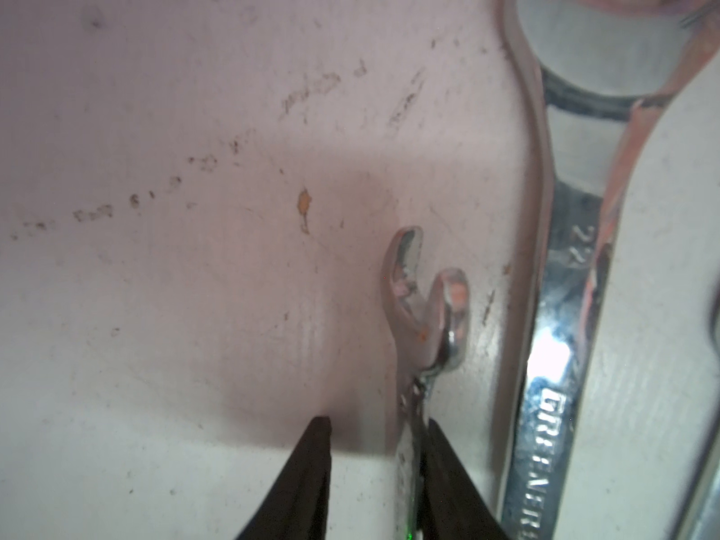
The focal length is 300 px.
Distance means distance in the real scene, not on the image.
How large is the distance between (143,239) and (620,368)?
142 millimetres

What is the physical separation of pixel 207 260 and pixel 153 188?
2.3cm

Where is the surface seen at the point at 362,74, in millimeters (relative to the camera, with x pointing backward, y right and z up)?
(-72, 1, 44)

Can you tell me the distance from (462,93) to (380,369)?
7.3 cm

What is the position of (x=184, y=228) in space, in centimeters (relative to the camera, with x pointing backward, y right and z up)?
(-8.7, -4.9, 1.1)

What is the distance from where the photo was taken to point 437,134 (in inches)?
2.89

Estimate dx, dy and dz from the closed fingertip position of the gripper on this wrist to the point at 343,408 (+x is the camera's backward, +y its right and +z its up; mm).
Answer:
(-2, -9, 8)

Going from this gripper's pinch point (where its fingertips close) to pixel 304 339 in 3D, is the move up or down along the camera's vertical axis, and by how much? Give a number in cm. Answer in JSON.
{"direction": "up", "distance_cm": 3.0}

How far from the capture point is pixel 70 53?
0.078 meters

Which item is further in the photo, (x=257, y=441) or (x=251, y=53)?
(x=257, y=441)

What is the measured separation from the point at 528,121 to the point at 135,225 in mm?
108

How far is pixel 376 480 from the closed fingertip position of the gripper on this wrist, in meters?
0.021

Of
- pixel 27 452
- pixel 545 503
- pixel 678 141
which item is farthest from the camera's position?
pixel 27 452

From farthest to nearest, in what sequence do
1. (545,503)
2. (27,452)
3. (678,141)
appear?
1. (27,452)
2. (545,503)
3. (678,141)

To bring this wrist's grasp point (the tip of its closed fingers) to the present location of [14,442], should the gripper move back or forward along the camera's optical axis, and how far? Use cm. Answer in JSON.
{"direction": "forward", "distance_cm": 2.1}

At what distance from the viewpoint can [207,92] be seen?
77 mm

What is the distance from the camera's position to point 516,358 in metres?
0.087

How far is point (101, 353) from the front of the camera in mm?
102

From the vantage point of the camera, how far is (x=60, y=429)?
112mm

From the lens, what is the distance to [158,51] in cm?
7.6

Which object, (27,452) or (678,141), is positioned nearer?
(678,141)

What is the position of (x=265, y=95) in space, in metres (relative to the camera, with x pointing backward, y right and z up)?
(-0.075, -0.023, 0.041)

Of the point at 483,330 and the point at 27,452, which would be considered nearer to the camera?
the point at 483,330

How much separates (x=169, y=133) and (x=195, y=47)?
0.021 m

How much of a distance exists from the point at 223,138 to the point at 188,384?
0.073m

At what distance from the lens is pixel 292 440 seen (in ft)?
0.339

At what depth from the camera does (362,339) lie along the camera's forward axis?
9.0cm
